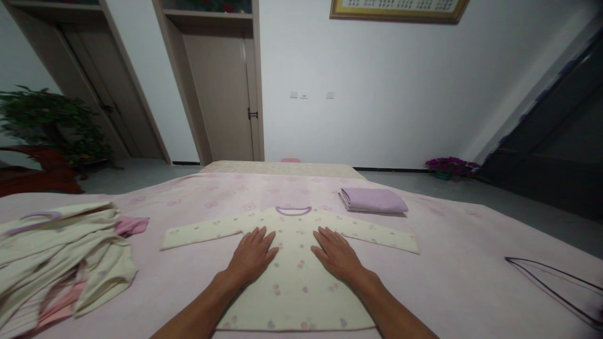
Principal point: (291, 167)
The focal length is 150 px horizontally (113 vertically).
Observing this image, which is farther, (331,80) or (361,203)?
(331,80)

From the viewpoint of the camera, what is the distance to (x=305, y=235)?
447 mm

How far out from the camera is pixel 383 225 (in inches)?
19.69

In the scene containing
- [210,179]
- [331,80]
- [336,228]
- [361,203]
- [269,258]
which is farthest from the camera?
[331,80]

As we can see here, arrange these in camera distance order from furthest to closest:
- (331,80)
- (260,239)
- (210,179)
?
(331,80) > (210,179) > (260,239)

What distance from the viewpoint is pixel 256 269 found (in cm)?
32.2

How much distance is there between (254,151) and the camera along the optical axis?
2190mm

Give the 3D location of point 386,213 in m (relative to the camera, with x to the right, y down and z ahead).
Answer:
(0.363, 0.232, 0.562)

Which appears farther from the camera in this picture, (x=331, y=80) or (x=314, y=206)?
(x=331, y=80)

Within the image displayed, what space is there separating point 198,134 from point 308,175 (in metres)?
1.813

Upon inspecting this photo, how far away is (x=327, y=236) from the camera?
420 mm

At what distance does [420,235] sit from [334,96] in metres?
1.708

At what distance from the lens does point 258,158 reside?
219.1 cm

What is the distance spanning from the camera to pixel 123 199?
0.609 m

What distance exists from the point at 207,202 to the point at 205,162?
1.879 m

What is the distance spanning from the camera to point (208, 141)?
7.011 feet

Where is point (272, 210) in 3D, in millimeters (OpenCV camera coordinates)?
(-72, 214, 553)

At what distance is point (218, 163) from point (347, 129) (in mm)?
1372

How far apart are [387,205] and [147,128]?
9.366ft

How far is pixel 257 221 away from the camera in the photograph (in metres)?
0.497

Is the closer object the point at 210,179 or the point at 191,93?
the point at 210,179

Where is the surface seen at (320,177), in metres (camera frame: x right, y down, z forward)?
(0.169, 0.081, 0.856)

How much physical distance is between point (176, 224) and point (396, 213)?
30.84 inches
